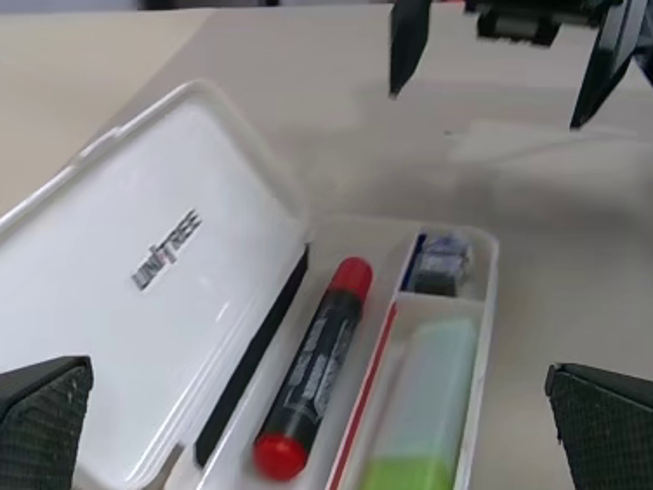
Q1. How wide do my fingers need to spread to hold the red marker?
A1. 1.6 centimetres.

